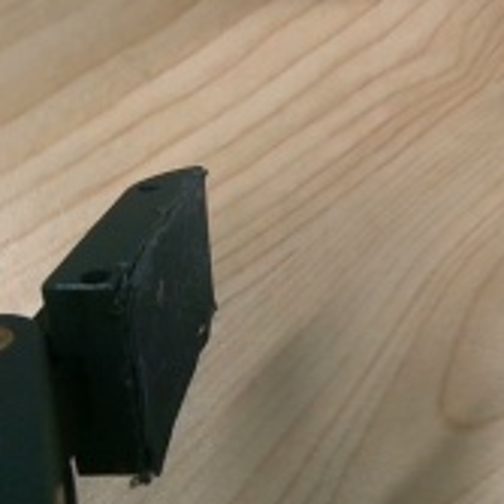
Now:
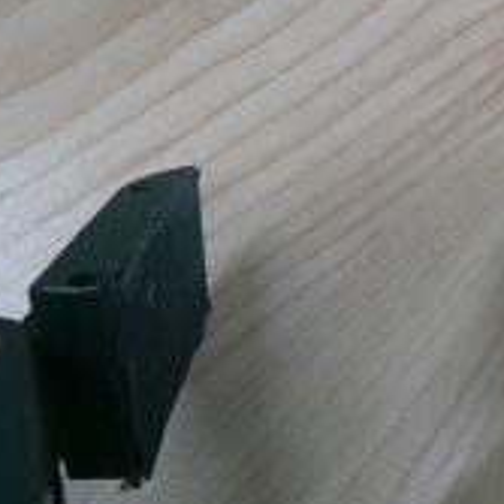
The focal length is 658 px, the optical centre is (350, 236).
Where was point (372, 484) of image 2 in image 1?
[284, 458]
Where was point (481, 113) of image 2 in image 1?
[379, 153]
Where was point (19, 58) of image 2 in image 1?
out of view
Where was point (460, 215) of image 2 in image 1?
[360, 238]
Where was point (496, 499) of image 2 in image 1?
[385, 466]
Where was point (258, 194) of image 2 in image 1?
hidden
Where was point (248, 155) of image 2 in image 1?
hidden
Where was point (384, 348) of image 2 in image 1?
[296, 347]
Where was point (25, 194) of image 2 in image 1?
out of view
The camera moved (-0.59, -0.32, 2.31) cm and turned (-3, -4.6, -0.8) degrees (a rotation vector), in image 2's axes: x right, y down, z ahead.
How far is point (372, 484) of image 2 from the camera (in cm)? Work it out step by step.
In image 1: (284, 458)
Lens distortion: small
Without the rotation = (284, 458) rotated by (3, 4.6, 0.8) degrees = (335, 419)
Disparity in y = 419 - 484 = -65 px
Pixels from centre = 419 - 236 = 183 px
Depth = (focal length · move down - pixels from centre · move ahead) / disparity = (658 · (-0.32) - 183 · 2.31) / (-65) = (-210.56 - 422.73) / (-65) = -633.29 / (-65) = 9.7 cm
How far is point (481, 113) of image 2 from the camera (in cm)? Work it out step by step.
In image 1: (379, 153)
Lens distortion: small
Without the rotation = (379, 153) rotated by (3, 4.6, 0.8) degrees = (434, 118)
Disparity in x = 434 - 481 = -47 px
Pixels from centre = 434 - 350 = 84 px
Depth = (focal length · move right - pixels from centre · move ahead) / disparity = (658 · (-0.59) - 84 · 2.31) / (-47) = (-388.22 - 194.04) / (-47) = -582.26 / (-47) = 12.4 cm
